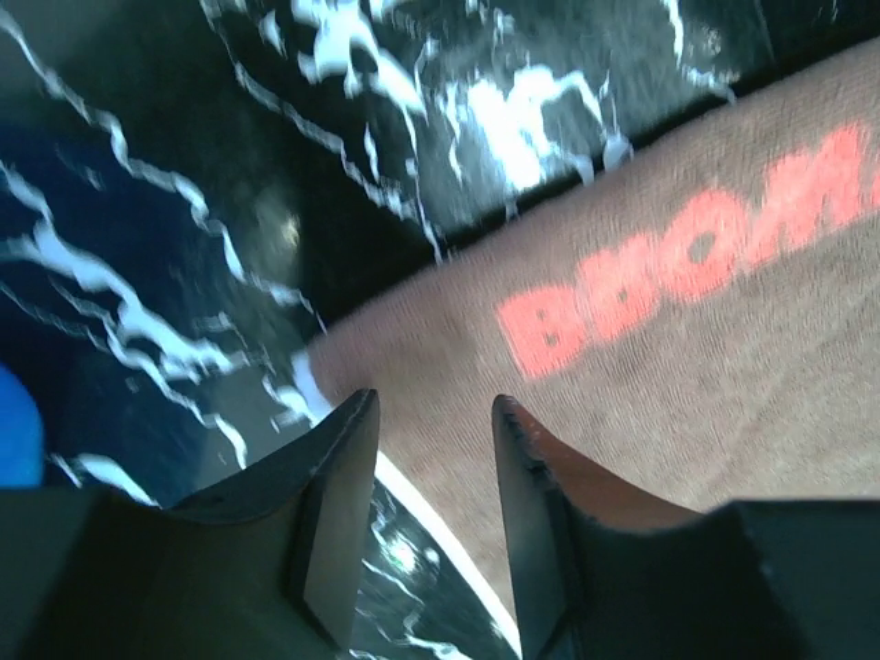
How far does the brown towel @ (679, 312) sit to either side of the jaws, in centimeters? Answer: Estimate: 7.7 centimeters right.
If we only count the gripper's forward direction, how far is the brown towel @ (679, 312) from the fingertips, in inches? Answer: Looks like 1.3 inches.
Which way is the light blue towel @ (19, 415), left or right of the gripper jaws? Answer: Left, as far as I can tell.
